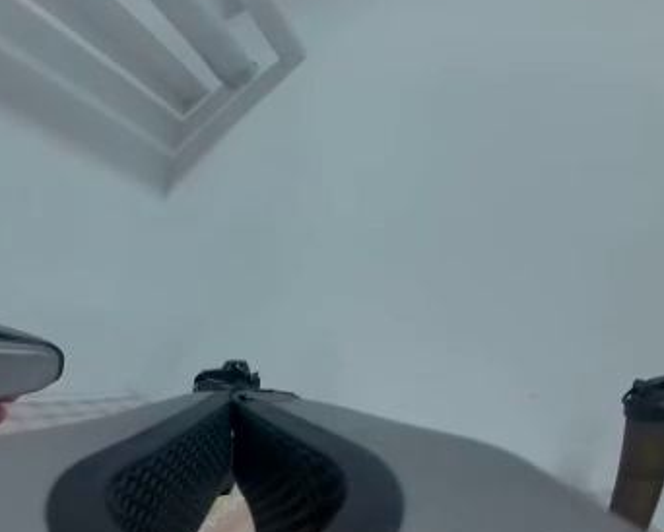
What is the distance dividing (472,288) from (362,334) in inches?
8.88

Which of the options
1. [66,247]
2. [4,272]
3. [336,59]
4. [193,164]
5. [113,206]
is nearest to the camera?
[4,272]

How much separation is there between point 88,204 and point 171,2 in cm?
63.3

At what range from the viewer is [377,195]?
0.65 meters

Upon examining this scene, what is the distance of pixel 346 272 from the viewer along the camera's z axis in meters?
0.64

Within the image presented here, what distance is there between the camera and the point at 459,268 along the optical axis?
0.57 meters

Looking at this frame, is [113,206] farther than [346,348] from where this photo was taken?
Yes

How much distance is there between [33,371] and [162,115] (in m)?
1.05

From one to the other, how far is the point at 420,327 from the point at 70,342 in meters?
0.83

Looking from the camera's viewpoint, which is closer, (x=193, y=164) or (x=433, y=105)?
(x=433, y=105)

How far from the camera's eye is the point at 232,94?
86.6cm

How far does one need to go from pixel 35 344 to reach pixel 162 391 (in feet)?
2.44

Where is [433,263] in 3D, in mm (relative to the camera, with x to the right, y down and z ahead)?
(198, -4, 591)

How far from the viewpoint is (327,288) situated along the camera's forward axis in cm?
63.9

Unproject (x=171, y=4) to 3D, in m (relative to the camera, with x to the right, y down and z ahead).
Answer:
(-0.385, -0.735, 0.545)

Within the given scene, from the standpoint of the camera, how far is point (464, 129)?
0.62m

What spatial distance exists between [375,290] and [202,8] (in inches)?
34.68

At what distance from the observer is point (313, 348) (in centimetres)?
61.8

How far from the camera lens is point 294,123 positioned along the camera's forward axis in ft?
2.50

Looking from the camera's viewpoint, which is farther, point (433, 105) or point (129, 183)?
point (129, 183)

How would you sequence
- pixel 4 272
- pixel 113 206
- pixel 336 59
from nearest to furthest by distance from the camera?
pixel 4 272
pixel 113 206
pixel 336 59

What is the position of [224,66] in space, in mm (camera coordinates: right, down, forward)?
(-316, -663, 794)

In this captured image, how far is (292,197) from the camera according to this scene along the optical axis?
71.2cm
